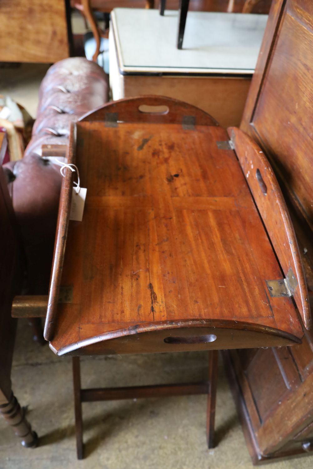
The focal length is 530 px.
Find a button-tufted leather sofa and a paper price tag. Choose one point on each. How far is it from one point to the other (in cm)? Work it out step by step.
Button-tufted leather sofa: at (41, 173), depth ≈ 168.0 cm
Paper price tag: at (78, 204), depth ≈ 126.8 cm
Difference in the image plane ≈ 21.5 cm
Depth difference = 168.0 - 126.8 = 41.2 cm
Total distance = √(difference in the image plane² + depth difference²) = √(21.5² + 41.2²) = 46.5 cm
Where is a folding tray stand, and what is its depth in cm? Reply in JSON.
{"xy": [171, 245], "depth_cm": 122.0}
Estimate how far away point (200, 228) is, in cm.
126.4
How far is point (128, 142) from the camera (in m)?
1.456
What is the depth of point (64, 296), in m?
1.123
